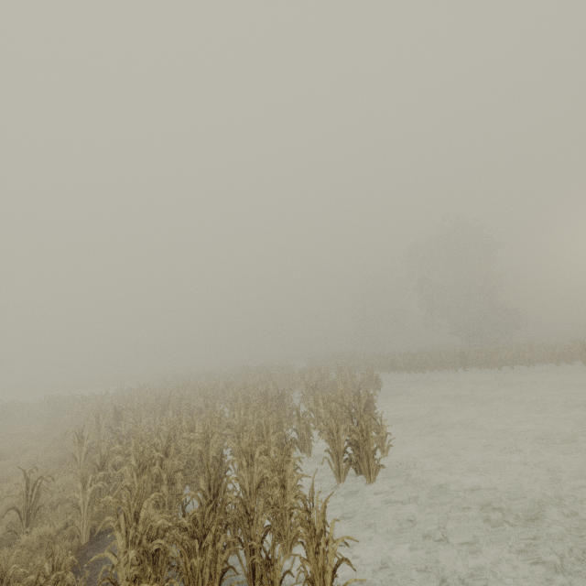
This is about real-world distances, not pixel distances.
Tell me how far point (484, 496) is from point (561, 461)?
3304 mm

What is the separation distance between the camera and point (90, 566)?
555 centimetres

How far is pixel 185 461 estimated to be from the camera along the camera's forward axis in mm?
7793

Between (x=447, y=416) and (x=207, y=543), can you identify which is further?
(x=447, y=416)

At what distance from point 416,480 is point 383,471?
98 cm

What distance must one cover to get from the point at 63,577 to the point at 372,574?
15.0 feet

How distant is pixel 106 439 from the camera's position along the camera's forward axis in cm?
1089

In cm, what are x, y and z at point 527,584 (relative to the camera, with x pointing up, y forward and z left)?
(-444, 446, -358)

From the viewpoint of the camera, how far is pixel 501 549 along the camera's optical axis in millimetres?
5207

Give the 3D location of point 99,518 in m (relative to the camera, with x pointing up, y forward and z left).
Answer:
(-5.16, 6.70, 4.43)

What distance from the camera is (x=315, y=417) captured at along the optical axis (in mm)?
12750

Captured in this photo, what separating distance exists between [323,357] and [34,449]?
34976mm

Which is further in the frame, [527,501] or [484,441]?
[484,441]

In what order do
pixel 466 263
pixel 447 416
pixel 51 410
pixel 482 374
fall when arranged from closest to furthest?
pixel 447 416 < pixel 51 410 < pixel 482 374 < pixel 466 263

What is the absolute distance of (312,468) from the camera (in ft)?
30.2

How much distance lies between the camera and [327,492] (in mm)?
7680

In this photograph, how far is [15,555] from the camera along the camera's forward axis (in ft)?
14.0

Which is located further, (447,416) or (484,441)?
(447,416)

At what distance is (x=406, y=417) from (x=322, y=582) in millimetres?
11315

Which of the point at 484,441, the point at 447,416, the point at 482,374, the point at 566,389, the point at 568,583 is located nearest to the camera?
the point at 568,583
